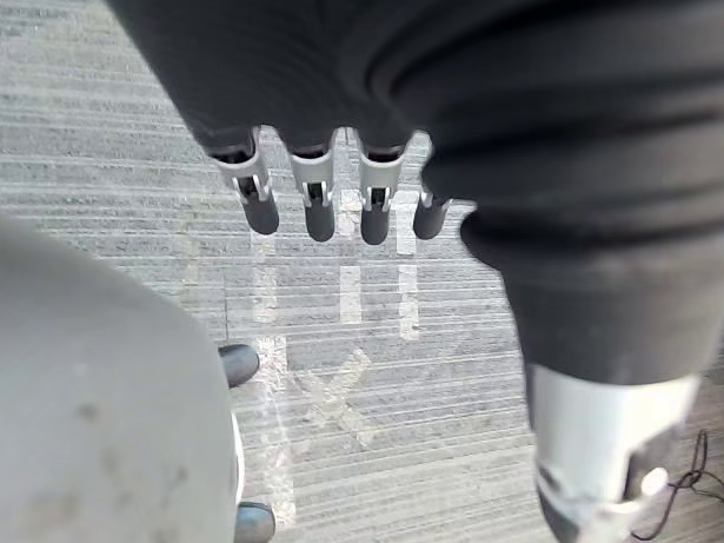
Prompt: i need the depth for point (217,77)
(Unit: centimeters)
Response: 7.5 centimeters

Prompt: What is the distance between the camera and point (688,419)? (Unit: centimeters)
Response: 88.8 centimeters

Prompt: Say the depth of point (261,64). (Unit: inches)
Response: 2.8 inches

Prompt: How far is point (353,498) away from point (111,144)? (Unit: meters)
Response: 0.757 meters

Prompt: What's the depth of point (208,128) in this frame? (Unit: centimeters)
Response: 9.6 centimeters

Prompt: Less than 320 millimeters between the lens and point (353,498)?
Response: no

